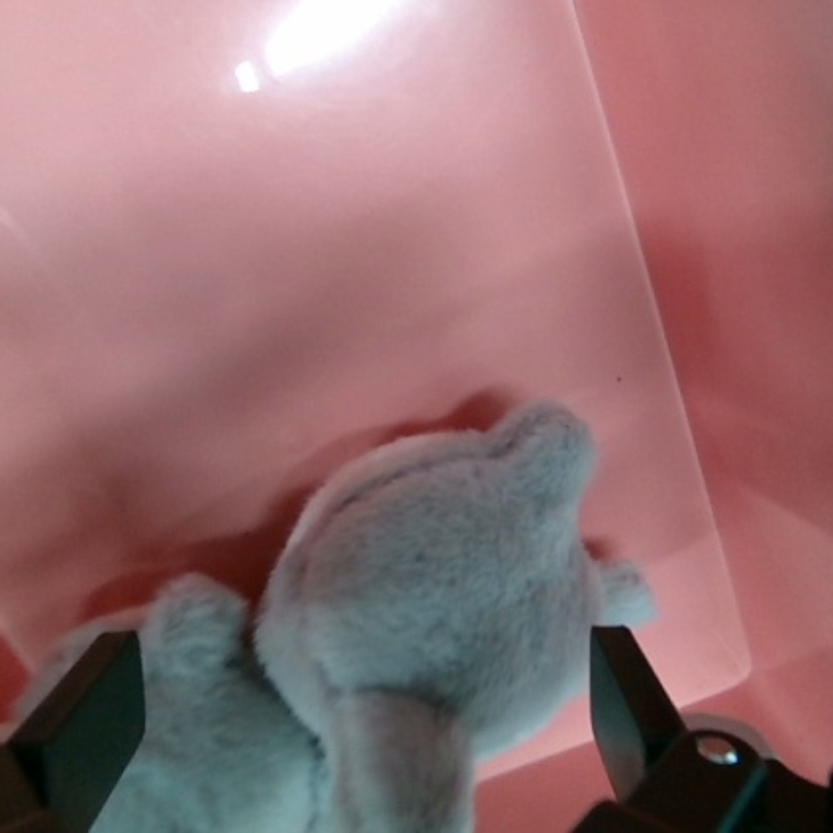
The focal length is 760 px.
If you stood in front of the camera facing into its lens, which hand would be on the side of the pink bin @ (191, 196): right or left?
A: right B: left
A
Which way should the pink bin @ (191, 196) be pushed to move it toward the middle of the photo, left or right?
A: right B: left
A
